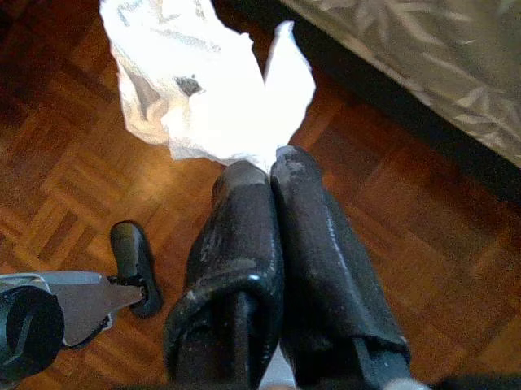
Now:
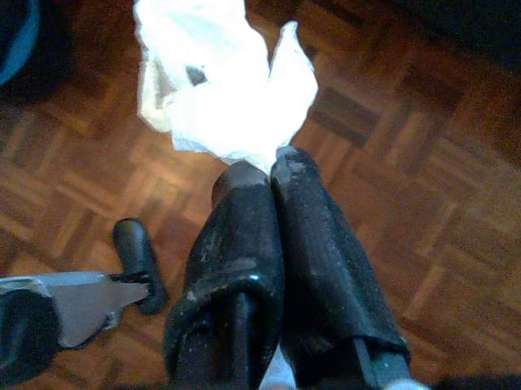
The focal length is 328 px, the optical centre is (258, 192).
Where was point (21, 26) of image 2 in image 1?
out of view
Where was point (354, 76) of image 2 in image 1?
hidden
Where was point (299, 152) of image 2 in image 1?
on the gripper
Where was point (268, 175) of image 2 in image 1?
moved
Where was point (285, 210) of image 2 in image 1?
on the gripper
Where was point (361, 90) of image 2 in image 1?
hidden
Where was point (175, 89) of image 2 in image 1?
moved
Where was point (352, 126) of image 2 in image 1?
hidden
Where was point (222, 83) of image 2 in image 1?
moved
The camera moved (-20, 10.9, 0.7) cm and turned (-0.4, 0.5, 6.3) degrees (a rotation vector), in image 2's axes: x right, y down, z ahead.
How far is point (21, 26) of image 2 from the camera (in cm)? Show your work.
Match in image 1: out of view, so can't triangulate
Depth by eye ≈ 47.1 cm
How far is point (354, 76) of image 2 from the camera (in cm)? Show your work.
Match in image 1: hidden, so can't triangulate
Depth by eye ≈ 65.6 cm
